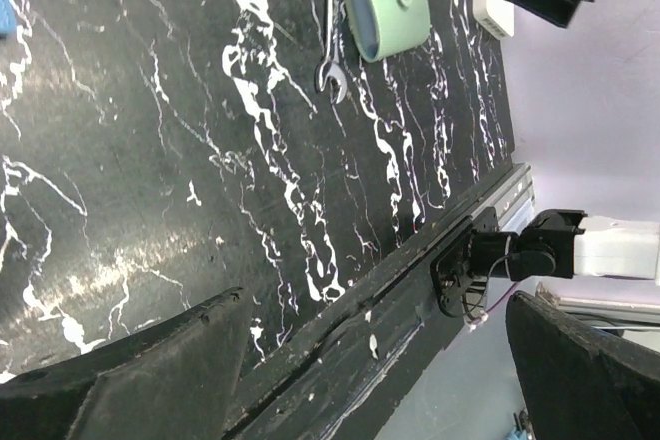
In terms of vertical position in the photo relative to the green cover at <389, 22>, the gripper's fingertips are further down.
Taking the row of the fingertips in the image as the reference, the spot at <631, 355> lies below it.
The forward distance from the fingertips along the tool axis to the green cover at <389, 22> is 329 mm.
